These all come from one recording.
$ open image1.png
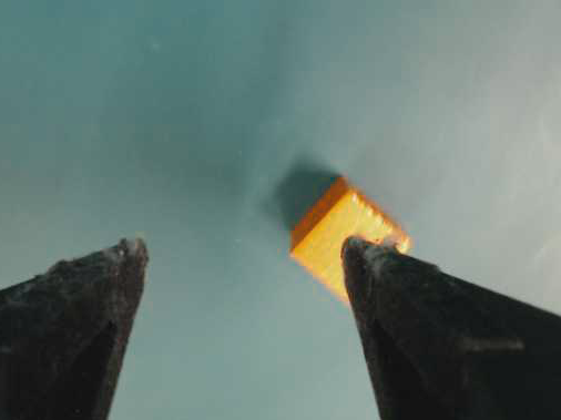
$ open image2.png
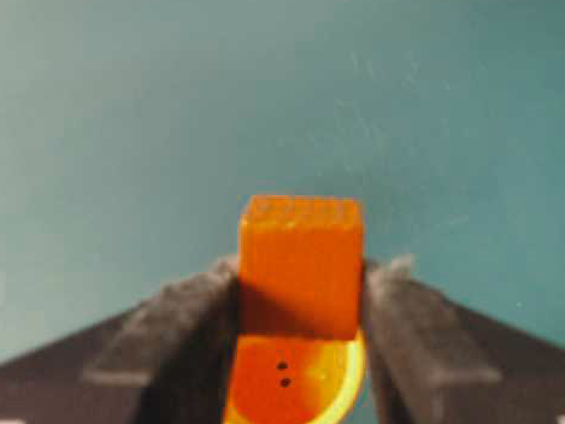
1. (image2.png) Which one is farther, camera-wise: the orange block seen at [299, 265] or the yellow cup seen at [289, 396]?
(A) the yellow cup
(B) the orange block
(A)
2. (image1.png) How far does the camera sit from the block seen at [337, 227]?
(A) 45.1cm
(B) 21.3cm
(B)
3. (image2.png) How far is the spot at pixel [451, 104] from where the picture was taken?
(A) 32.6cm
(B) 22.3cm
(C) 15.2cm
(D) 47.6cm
(A)
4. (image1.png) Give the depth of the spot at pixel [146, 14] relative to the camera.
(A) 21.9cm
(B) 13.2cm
(A)
